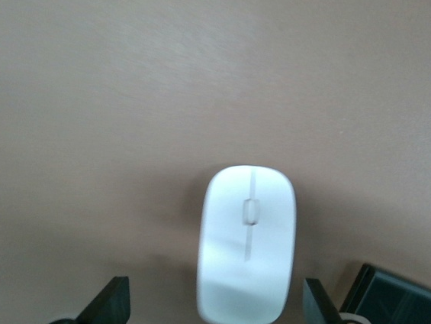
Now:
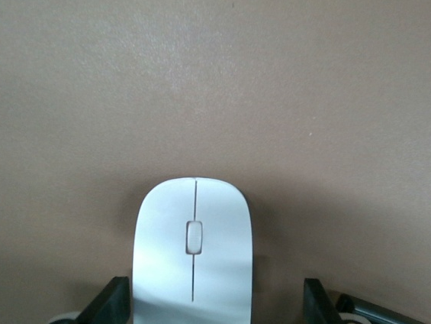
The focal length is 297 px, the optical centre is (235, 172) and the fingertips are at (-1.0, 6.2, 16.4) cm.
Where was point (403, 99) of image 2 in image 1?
[419, 103]
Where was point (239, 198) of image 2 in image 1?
[286, 183]
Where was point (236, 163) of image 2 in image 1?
[280, 156]
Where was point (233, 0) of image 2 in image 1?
[280, 25]
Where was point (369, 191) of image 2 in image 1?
[388, 179]
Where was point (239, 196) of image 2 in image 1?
[286, 182]
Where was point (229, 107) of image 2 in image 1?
[276, 111]
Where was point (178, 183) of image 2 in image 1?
[239, 169]
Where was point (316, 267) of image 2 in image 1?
[343, 244]
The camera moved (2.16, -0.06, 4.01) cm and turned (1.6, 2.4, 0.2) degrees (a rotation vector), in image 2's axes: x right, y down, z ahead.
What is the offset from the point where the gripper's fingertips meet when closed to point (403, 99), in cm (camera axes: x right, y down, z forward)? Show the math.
Same point in image 1: (419, 103)
Lens distortion: small
Corrected for the turn = (419, 103) rotated by (-1.6, -2.4, -0.2) degrees = (401, 113)
Disparity in y = 113 - 99 = 14 px
Pixels from centre = 113 - 172 = -59 px
Depth = (focal length * move down - pixels from centre * move ahead) / disparity = (297 * (-0.06) - (-59) * 4.01) / 14 = (-17.82 - (-236.59)) / 14 = 218.77 / 14 = 15.6 cm
Right of the camera = (x - centre x) * depth / focal length = (403 - 235) * 15.6 / 297 = 8.8 cm
Down from the camera = (y - centre y) * depth / focal length = (99 - 172) * 15.6 / 297 = -3.8 cm
Offset = (right, down, depth) - fingertips = (8.8, -3.8, 15.6) - (-1.0, 6.2, 16.4) = (9.8, -10.0, -0.8) cm
Would closing now pinch that exact spot? no
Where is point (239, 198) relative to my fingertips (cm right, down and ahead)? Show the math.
Same point in image 1: (286, 183)
Lens distortion: small
Corrected for the turn = (286, 183) rotated by (-1.6, -2.4, -0.2) degrees = (273, 191)
Disparity in x = 273 - 239 = 34 px
Pixels from centre = 273 - 235 = 38 px
Depth = (focal length * move right - pixels from centre * move ahead) / disparity = (297 * 2.16 - 38 * 4.01) / 34 = (641.52 - 152.38) / 34 = 489.14 / 34 = 14.4 cm
Right of the camera = (x - centre x) * depth / focal length = (239 - 235) * 14.4 / 297 = 0.2 cm
Down from the camera = (y - centre y) * depth / focal length = (198 - 172) * 14.4 / 297 = 1.3 cm
Offset = (right, down, depth) - fingertips = (0.2, 1.3, 14.4) - (-1.0, 6.2, 16.4) = (1.2, -4.9, -2.0) cm
Would closing now pinch that exact spot? no
